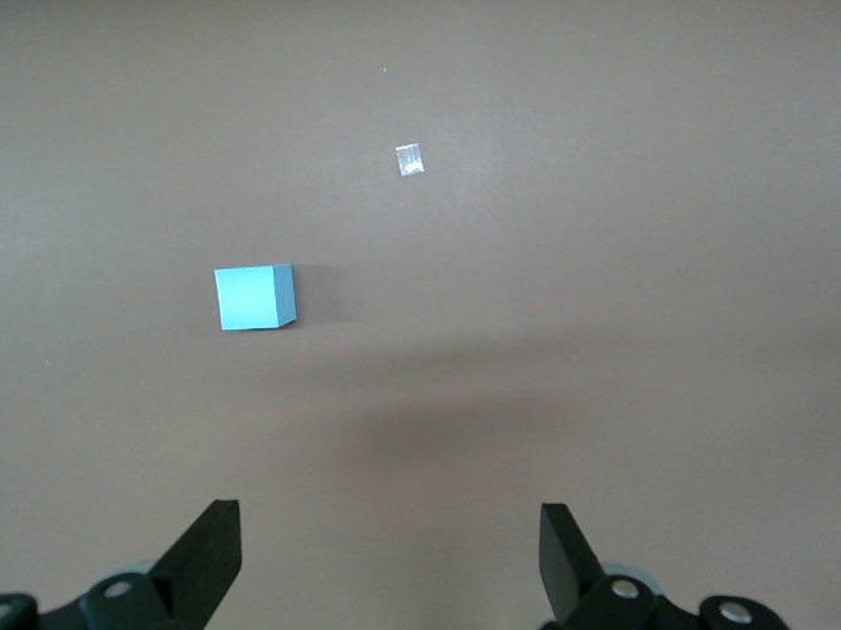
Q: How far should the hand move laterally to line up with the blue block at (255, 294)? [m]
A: 0.156 m left
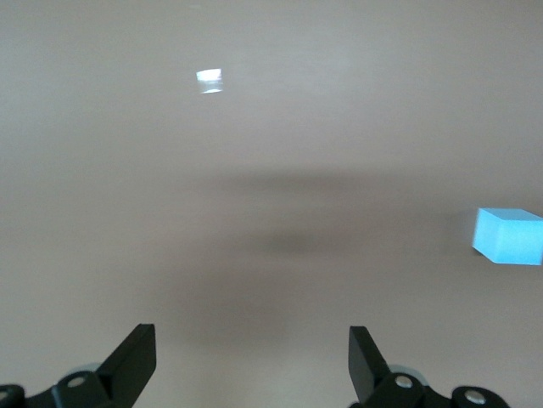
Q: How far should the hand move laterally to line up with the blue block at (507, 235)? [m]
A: 0.320 m right
